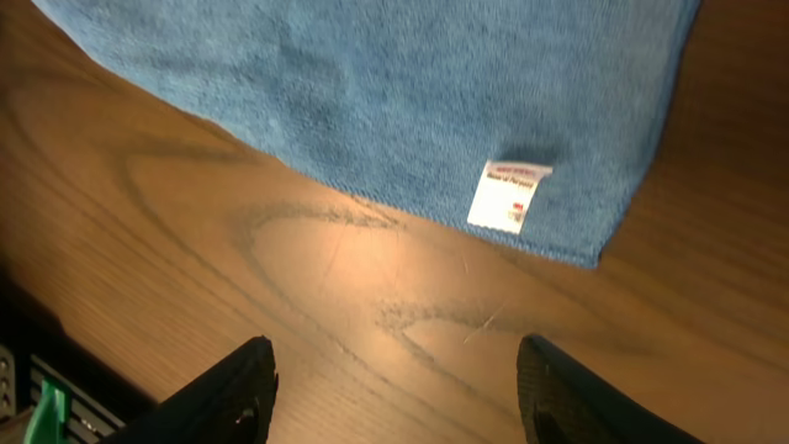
- in the photo, does the cloth @ (387,91) have to go down or up to get to the small white tag @ (511,178)?
- down
- Does shifting the gripper leftward increase its distance from the small white tag @ (511,178)? (yes/no)
- yes
- To reach the small white tag @ (511,178), which way would the cloth @ (387,91) need to slide across the image, right or left?
- right
